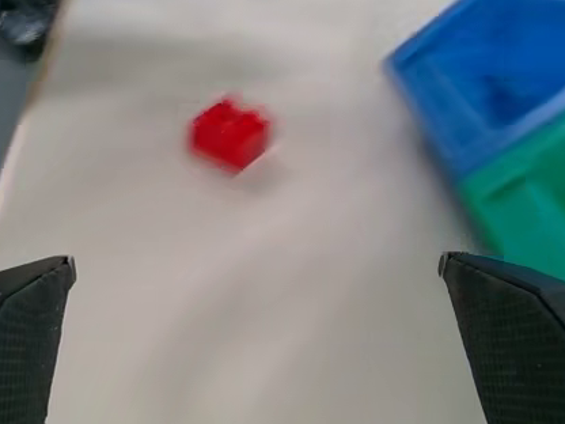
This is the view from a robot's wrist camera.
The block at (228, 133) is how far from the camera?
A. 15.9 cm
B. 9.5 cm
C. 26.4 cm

C

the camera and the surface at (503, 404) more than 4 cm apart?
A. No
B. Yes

B

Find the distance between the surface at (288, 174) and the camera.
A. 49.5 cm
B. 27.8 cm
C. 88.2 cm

B

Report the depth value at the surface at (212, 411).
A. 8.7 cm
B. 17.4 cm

B

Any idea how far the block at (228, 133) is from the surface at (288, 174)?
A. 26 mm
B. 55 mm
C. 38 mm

C

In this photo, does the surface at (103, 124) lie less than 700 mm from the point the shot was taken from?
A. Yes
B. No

A

